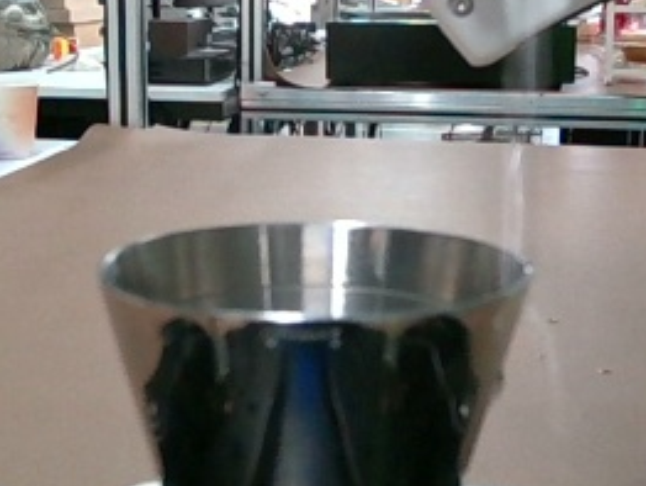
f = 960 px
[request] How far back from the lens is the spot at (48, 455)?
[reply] Roughly 426 mm.
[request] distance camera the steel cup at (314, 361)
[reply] It's 96 mm away.
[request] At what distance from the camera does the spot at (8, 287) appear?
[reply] 641 mm.
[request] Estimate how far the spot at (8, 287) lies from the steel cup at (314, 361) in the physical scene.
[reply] roughly 581 mm
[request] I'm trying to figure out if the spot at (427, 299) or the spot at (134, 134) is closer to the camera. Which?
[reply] The closer one is the spot at (427, 299).
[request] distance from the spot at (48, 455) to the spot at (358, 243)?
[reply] Best guess: 323 mm.
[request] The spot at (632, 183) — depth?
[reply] Roughly 953 mm from the viewpoint.
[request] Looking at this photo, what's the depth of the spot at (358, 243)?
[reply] It's 139 mm away.
